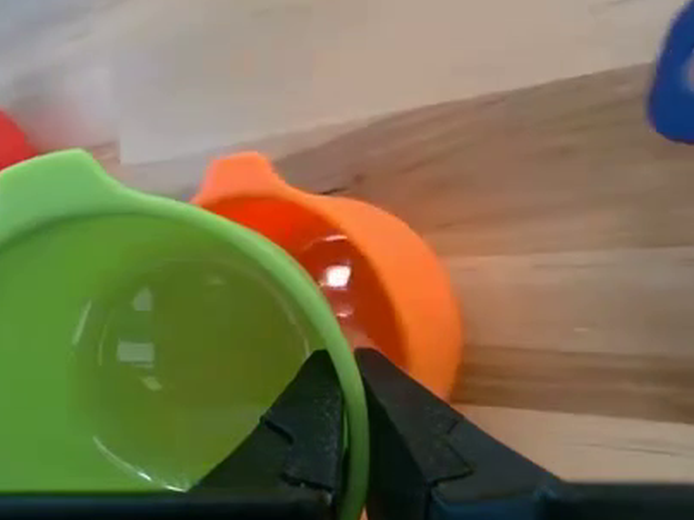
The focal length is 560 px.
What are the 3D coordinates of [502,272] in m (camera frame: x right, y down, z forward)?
(0.043, 0.004, 0.161)

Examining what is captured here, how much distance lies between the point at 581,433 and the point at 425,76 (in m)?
0.11

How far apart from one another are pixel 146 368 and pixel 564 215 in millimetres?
114

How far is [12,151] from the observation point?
0.24 m

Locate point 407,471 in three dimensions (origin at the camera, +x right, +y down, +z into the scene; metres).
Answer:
(0.007, 0.025, 0.067)

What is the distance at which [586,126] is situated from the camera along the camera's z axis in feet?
0.48

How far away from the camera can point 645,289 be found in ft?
0.48

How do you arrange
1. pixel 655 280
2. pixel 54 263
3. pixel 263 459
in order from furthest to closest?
pixel 655 280, pixel 54 263, pixel 263 459

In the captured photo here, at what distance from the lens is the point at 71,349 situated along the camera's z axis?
122mm

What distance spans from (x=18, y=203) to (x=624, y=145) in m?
0.14

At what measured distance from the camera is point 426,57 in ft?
0.54

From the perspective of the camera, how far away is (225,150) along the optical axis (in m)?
0.20

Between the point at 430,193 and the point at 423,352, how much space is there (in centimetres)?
5.3

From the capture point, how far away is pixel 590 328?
5.99 inches

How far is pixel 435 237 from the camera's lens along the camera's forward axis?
0.17 m

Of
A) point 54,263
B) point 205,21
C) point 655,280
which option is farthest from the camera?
point 205,21

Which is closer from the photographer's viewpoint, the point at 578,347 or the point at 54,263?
the point at 54,263

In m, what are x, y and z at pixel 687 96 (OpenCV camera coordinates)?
(0.064, -0.031, 0.112)

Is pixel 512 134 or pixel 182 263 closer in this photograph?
pixel 182 263

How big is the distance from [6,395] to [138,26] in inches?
6.22

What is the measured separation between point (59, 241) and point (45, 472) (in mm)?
52

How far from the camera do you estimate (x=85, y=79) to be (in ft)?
0.76
